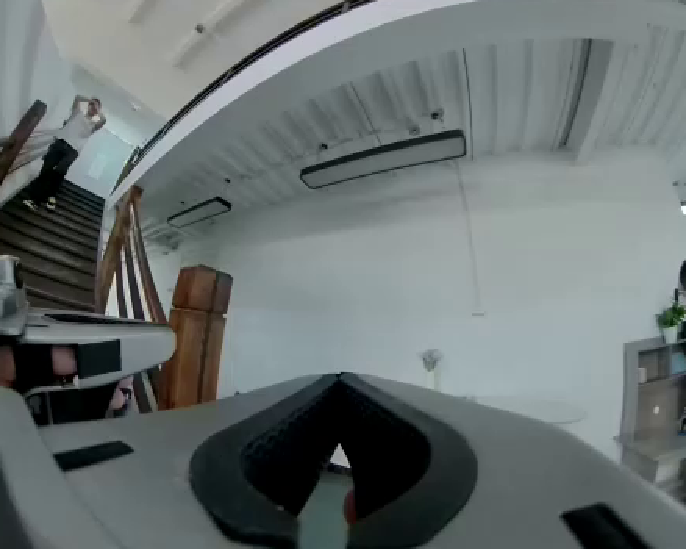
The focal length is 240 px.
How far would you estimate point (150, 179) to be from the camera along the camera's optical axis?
1.89m

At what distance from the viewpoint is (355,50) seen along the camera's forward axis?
871 millimetres

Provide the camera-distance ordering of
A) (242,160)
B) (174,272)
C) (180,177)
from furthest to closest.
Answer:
(174,272) > (180,177) > (242,160)

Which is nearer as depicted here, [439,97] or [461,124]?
[439,97]

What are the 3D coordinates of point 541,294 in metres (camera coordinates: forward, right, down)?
(1.309, 1.326, 0.154)

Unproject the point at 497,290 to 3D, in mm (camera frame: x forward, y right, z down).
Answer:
(1457, 1064, 119)

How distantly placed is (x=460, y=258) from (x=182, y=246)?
4.31 meters

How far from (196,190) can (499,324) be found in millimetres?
3383

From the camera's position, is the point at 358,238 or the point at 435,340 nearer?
the point at 435,340

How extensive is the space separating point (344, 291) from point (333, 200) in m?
0.98

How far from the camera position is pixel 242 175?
227.3cm

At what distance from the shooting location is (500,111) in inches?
49.86

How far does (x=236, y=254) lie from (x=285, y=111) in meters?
1.90

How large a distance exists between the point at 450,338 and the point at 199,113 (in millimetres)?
2437

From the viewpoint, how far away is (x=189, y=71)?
198.5 centimetres

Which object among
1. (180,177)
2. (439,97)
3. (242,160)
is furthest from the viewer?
(180,177)

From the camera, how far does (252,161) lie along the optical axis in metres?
2.05

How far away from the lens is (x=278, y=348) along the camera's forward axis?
2.15 m

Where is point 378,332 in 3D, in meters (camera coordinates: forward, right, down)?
(1.767, 0.274, 0.443)

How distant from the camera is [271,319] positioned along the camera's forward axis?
7.483ft

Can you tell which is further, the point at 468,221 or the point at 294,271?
the point at 294,271

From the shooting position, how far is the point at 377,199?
6.944ft

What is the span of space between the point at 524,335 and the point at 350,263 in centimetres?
143.2
